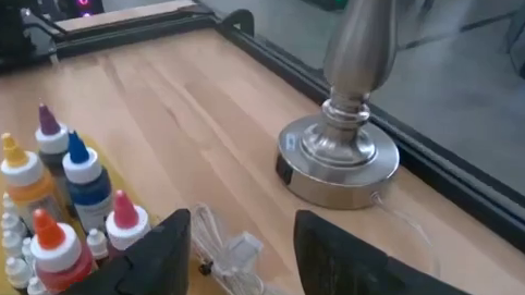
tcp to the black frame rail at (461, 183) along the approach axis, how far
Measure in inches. Roughly 9.8 in.
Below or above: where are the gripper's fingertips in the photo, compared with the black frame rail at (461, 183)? The gripper's fingertips appear below the black frame rail at (461, 183) in the photo.
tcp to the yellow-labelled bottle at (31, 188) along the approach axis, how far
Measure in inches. Roughly 6.4 in.
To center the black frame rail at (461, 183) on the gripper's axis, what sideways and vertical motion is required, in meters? The alignment correction needed for the black frame rail at (461, 183) in gripper coordinates is 0.250 m right and 0.085 m down.
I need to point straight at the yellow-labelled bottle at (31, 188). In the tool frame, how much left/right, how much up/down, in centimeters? The gripper should go 15.8 cm left and 5.5 cm down.
